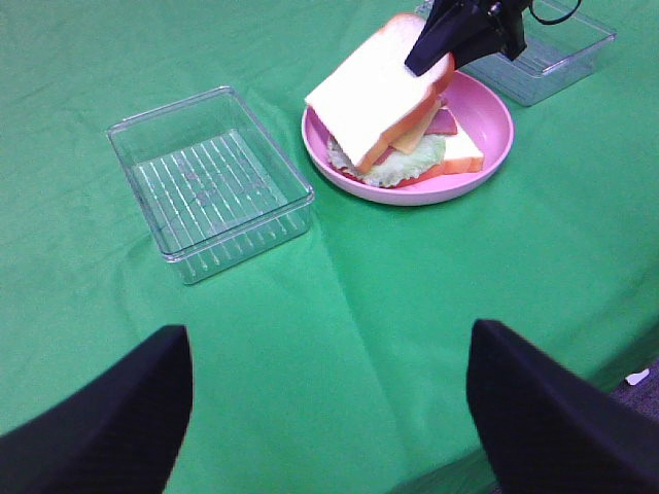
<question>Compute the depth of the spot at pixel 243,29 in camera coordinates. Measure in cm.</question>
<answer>Depth: 70.7 centimetres.</answer>
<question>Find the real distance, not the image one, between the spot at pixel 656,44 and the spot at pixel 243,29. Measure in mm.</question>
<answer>534 millimetres</answer>
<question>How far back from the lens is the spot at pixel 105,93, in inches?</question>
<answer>That's 24.3 inches.</answer>
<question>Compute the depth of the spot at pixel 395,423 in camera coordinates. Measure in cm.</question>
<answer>Roughly 34.9 centimetres.</answer>
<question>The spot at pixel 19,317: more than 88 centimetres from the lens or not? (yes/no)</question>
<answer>no</answer>
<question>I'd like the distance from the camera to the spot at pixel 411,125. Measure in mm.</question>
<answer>I'd estimate 463 millimetres.</answer>
